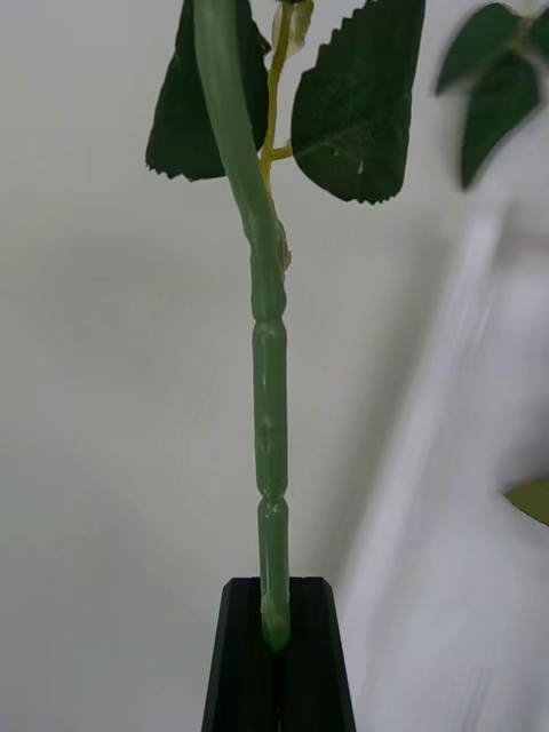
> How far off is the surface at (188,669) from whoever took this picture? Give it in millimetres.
255 mm
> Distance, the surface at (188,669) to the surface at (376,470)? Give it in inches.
6.2 in
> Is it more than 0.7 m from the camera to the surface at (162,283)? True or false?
False
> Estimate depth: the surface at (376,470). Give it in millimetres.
242 mm
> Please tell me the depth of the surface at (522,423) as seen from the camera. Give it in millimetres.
226 mm
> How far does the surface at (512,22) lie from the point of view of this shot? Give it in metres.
0.250 m
